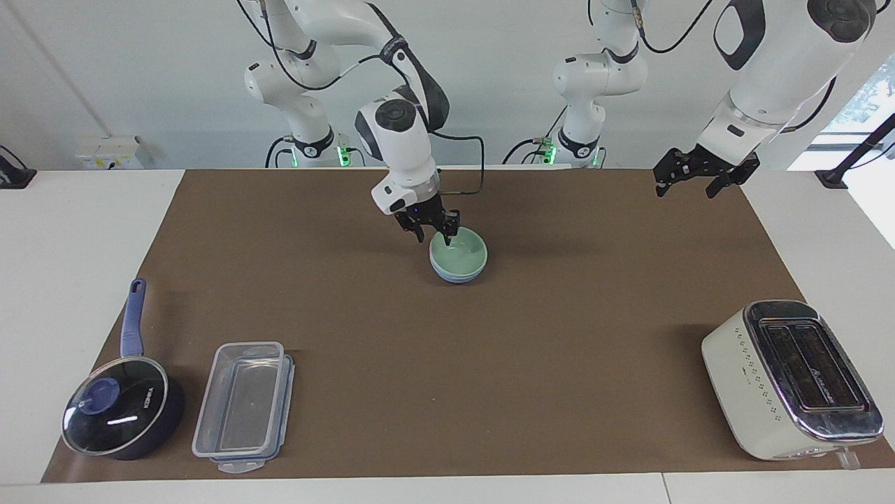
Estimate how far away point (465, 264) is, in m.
1.034
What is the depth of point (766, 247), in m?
1.109
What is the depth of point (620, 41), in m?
1.029
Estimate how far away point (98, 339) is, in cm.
92.2
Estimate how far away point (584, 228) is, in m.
1.130
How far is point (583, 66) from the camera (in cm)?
110.9
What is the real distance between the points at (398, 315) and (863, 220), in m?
1.295
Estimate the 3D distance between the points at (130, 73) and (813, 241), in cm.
231.2
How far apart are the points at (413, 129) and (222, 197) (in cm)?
73.2
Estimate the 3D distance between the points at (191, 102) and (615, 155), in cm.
187.5
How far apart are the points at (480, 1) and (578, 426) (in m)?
1.364
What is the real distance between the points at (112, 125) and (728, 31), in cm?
216.3
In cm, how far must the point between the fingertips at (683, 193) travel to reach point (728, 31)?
27.8
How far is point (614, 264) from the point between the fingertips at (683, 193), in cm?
32.1
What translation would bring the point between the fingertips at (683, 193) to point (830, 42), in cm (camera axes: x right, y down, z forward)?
-0.5, -12.4, -30.2
